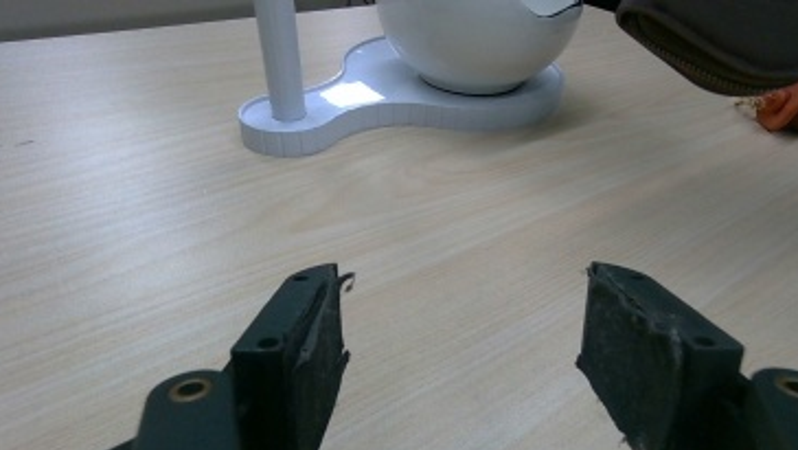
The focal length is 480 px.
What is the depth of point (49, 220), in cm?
21.0
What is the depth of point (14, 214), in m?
0.212
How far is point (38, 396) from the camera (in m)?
0.145
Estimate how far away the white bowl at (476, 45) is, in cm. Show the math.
Real span ≈ 10.7 cm
Edges: (393, 47), (564, 47)
Apparent span = 564 − 393 = 171 px
Distance = focal length × real span / apparent span = 480 × 10.7 / 171 = 30.0 cm
